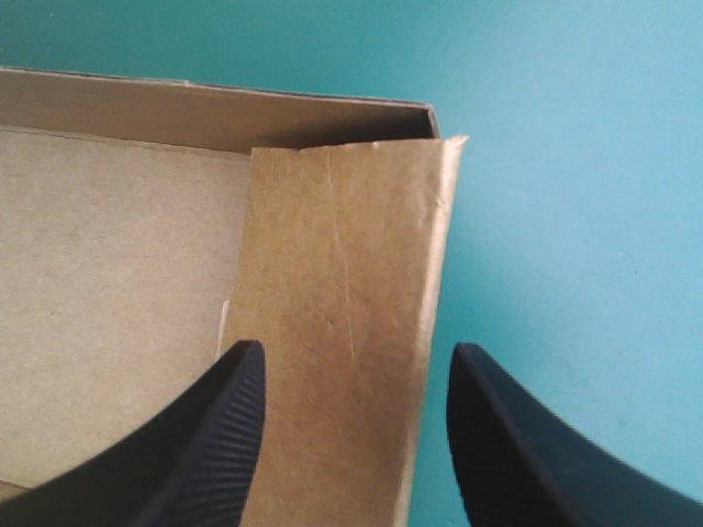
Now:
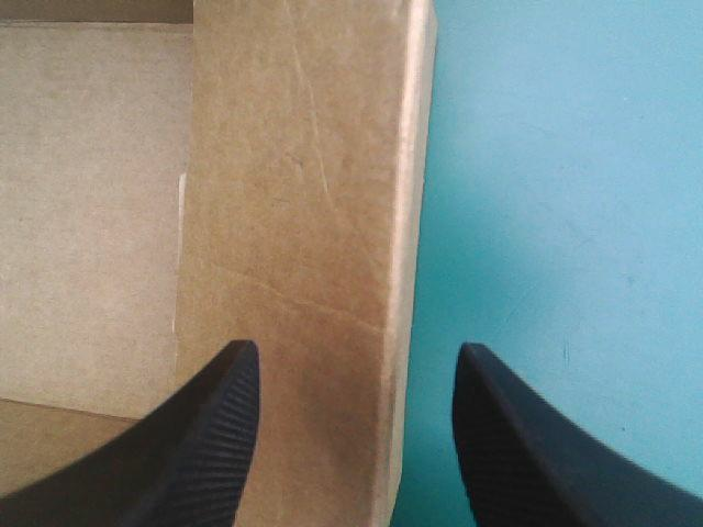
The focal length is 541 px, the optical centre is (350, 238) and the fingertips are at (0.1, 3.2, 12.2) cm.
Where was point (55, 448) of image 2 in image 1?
out of view
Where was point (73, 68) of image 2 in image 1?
[117, 180]
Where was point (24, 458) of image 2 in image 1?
out of view
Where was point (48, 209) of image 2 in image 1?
[80, 306]
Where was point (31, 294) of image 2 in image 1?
[53, 385]
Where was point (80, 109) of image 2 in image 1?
[120, 217]
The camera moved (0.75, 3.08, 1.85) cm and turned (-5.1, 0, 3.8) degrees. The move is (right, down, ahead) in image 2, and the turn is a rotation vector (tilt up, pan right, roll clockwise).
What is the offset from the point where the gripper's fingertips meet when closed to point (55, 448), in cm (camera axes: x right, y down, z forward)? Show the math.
Match in image 1: out of view, so can't triangulate
Depth ≈ 22.5 cm
Right of the camera ≈ -12.1 cm
Down from the camera ≈ 8.7 cm
Offset = (right, down, depth) - fingertips = (-12.1, 8.7, 22.5) - (0.1, 3.2, 12.2) = (-12.2, 5.5, 10.3) cm
Between the fingers? no
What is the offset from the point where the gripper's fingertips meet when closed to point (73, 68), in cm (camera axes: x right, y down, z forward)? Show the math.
Match in image 1: (117, 180)
Lens distortion: small
With the camera's turn undone = (117, 180) rotated by (5.1, 0, -3.8) degrees = (109, 147)
Parallax in y = 147 - 68 = 79 px
Pixels from centre = 147 - 238 = -91 px
Depth = (focal length × move down - pixels from centre × move ahead) / parallax = (541 × 3.08 - (-91) × 1.85) / 79 = (1666.28 - (-168.35)) / 79 = 1834.63 / 79 = 23.2 cm
Right of the camera ≈ -11.7 cm
Down from the camera ≈ -7.2 cm
Offset = (right, down, depth) - fingertips = (-11.7, -7.2, 23.2) - (0.1, 3.2, 12.2) = (-11.8, -10.4, 11.0) cm
Between the fingers? no
